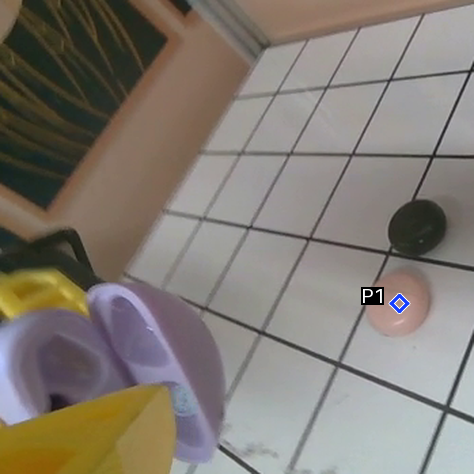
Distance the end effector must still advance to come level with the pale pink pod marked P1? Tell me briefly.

Still 25.4 centimetres.

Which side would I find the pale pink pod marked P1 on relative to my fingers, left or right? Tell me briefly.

My answer: right.

